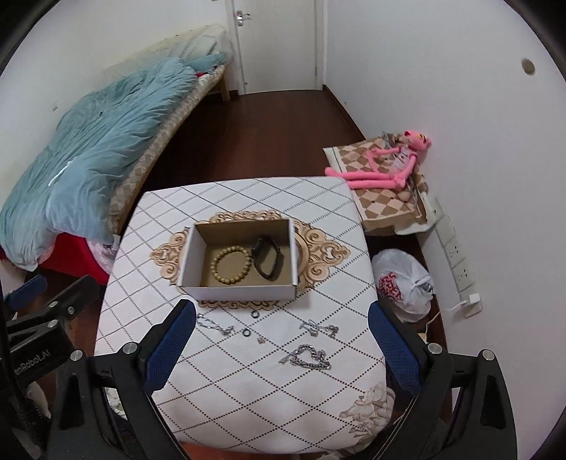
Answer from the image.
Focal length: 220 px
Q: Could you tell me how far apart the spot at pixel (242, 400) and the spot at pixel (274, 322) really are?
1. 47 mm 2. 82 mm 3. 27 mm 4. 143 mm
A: 4.
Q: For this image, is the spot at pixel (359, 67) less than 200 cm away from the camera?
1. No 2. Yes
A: 2.
